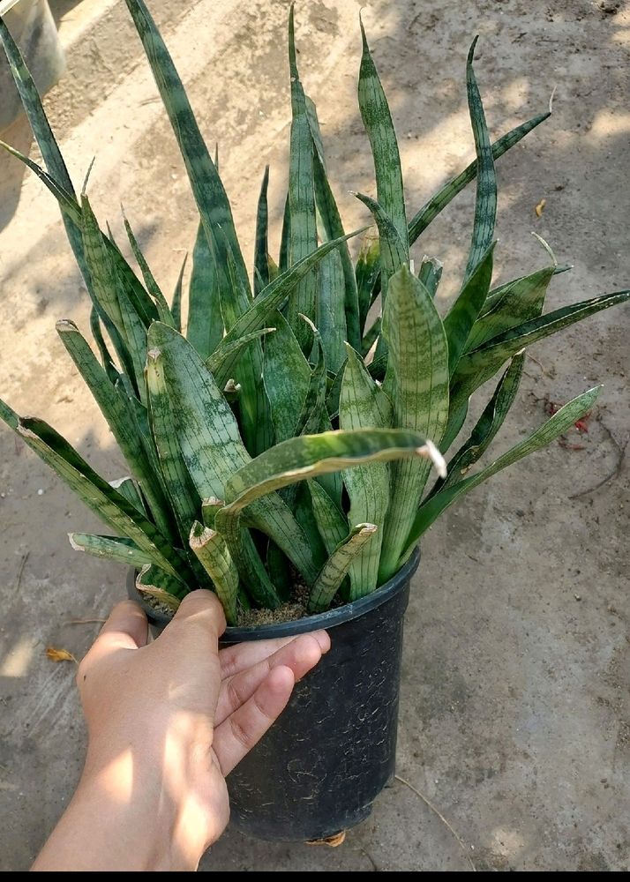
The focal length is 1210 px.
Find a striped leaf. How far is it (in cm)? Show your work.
Pixel: (300, 199)
Edges: (292, 6), (303, 347)
Apparent span = √((303 − 292)² + (347 − 6)²) = 341 px
Real span ≈ 22.0 cm
Depth = focal length × real span / apparent span = 1210 × 22.0 / 341 = 78.1 cm
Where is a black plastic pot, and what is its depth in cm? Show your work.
Pixel: (326, 723)
Edges: (279, 840), (416, 551)
Apparent span = √((416 − 279)² + (840 − 551)²) = 320 px
Real span ≈ 21.7 cm
Depth = focal length × real span / apparent span = 1210 × 21.7 / 320 = 82.1 cm
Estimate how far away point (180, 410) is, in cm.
66.9
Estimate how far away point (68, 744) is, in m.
0.99
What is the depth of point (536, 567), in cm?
104.9
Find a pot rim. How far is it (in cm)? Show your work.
Pixel: (306, 620)
Edges: (153, 623), (412, 575)
Apparent span = √((412 − 153)² + (623 − 575)²) = 263 px
Real span ≈ 15.9 cm
Depth = focal length × real span / apparent span = 1210 × 15.9 / 263 = 73.2 cm
